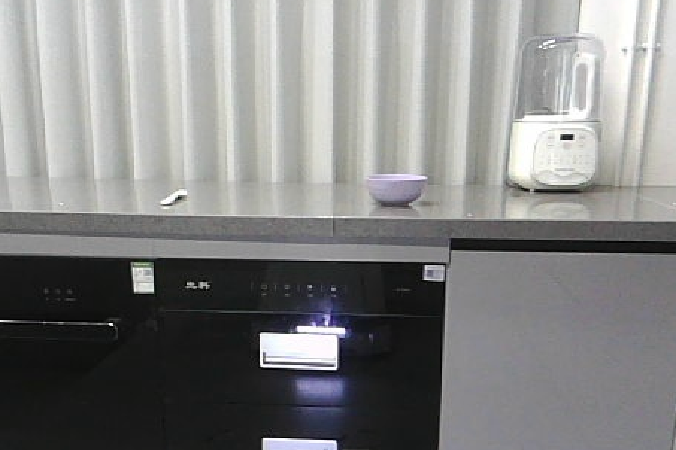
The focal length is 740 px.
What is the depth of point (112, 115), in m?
2.056
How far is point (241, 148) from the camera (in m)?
2.022
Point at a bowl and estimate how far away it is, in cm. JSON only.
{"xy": [390, 188], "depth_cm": 151.1}
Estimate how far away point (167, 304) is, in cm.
149.7
